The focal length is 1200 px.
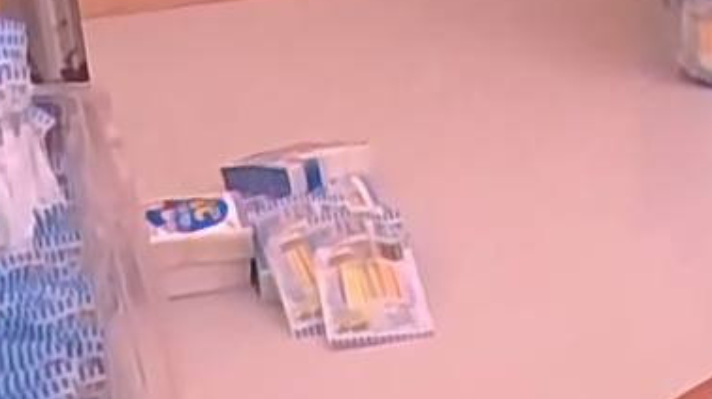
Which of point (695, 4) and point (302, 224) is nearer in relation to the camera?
point (302, 224)

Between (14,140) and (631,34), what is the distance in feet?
3.162

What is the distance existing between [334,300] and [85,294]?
0.209 metres

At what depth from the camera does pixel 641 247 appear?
1.184m

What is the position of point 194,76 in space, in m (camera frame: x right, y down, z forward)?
(-0.205, -0.157, 1.522)

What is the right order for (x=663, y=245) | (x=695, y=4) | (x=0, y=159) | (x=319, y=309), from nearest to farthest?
(x=0, y=159) → (x=319, y=309) → (x=695, y=4) → (x=663, y=245)

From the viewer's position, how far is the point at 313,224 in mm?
780

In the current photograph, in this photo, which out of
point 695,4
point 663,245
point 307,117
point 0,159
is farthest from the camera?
point 307,117

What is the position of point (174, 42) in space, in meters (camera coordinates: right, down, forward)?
(-0.232, -0.200, 1.518)

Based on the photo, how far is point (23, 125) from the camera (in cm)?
66.9

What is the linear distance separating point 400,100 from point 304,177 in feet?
2.249

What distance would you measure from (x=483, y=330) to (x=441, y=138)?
372 mm

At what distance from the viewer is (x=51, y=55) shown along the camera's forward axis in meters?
1.019

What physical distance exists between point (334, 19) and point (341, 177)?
745 mm

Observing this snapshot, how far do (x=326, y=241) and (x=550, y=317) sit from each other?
45.4cm

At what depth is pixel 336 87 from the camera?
1580mm

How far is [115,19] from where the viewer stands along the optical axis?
147.2 cm

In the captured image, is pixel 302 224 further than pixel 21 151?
Yes

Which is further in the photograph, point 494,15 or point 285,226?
point 494,15

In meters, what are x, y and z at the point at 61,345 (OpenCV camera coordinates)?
(-0.131, 0.064, 0.534)

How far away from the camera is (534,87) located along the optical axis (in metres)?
1.477

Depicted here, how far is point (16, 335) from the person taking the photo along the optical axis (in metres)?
0.535

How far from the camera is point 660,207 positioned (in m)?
1.200
